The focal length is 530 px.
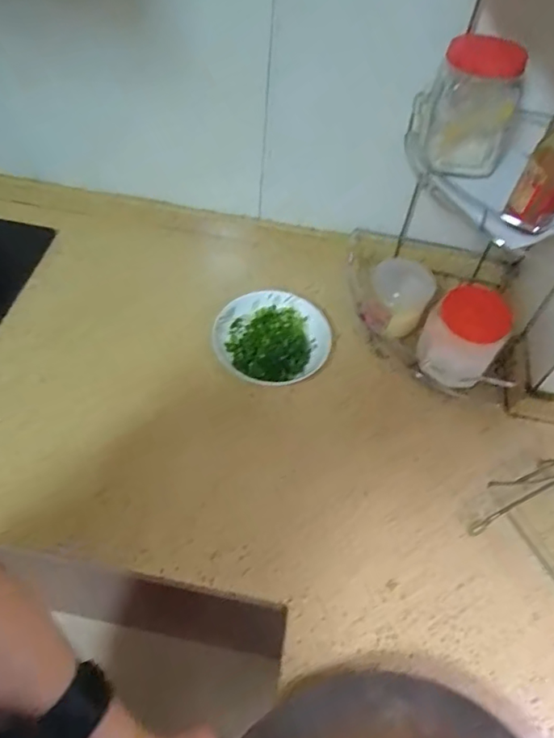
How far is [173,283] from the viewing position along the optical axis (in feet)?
3.02

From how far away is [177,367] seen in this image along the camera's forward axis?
77.9cm

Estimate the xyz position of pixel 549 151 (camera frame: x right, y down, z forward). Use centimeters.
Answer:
(27.6, -22.0, 52.8)

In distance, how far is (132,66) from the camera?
40.83 inches

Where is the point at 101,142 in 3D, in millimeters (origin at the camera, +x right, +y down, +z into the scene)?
(-412, -533, 1217)

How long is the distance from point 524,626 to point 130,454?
20.03 inches

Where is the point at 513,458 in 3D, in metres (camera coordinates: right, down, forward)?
(0.322, 0.120, 0.738)

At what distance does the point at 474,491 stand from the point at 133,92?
1019 mm

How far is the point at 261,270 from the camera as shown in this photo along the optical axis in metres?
0.91

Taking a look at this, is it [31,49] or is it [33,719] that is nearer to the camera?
[33,719]

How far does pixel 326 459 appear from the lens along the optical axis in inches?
27.67

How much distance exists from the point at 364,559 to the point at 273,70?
0.66 m

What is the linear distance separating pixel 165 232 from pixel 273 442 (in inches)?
17.89

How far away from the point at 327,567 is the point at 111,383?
0.39m

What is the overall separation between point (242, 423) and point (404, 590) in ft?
0.93

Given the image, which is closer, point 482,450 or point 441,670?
point 441,670

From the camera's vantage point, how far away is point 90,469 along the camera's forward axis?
2.263ft

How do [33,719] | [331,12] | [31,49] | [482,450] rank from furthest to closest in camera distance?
[31,49] → [482,450] → [331,12] → [33,719]

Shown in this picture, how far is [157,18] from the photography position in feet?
2.83

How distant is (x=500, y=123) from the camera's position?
60.0 centimetres

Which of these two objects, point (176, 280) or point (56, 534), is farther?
point (176, 280)

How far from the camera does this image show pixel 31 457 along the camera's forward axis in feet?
2.28

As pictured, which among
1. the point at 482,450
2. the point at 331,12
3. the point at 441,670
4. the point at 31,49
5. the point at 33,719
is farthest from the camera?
the point at 31,49
